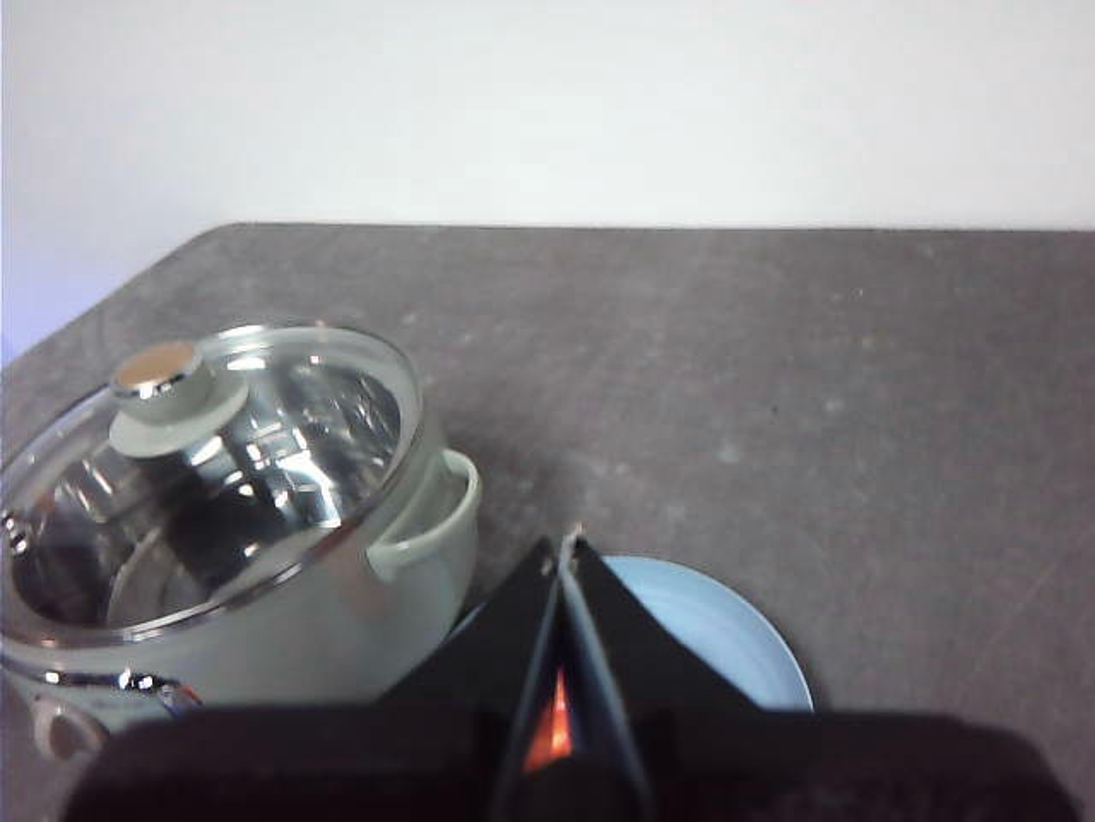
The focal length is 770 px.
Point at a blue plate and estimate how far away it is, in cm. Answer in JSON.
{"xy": [693, 607], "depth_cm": 42.9}
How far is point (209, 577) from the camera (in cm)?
49.5
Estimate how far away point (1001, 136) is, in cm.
66.3
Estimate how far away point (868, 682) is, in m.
0.393
